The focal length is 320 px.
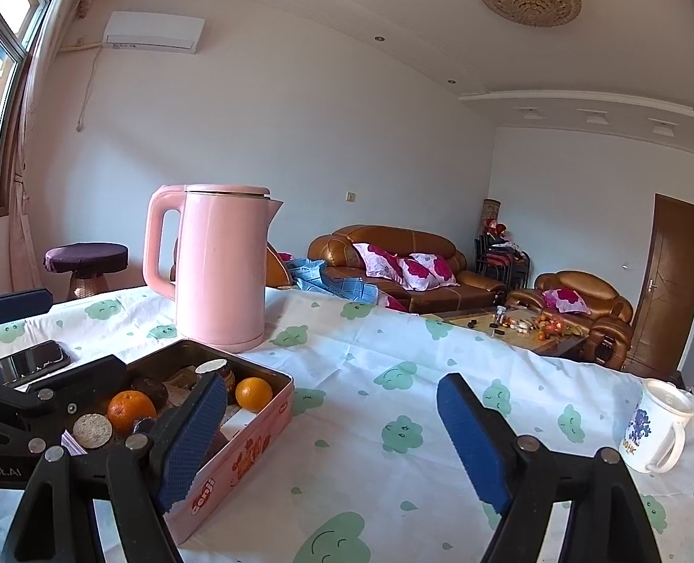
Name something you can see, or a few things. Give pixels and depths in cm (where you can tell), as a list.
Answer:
- worktop (378, 359): 44.4 cm
- mug (655, 426)

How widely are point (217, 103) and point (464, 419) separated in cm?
269.9

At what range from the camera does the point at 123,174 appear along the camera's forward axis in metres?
1.825

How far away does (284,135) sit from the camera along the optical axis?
2508 millimetres

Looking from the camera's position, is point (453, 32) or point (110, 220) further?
point (453, 32)

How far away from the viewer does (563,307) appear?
2.729 m

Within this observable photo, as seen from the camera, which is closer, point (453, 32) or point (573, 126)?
point (453, 32)

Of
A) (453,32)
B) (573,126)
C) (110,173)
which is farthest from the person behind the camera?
(573,126)

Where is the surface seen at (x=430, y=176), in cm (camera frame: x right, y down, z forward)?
(101.9, -126.9, 362.1)

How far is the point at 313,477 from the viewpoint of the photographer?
0.226m

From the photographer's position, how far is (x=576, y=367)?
0.381 metres

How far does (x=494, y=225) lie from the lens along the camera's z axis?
158.32 inches

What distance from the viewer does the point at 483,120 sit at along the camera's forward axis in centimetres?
400.4

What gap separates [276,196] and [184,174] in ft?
2.669

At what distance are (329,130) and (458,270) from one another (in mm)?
2096

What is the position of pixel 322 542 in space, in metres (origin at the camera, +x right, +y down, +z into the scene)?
(-0.014, 0.178, 0.163)

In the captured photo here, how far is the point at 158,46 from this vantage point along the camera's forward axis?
1605mm

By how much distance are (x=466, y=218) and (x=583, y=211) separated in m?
1.703
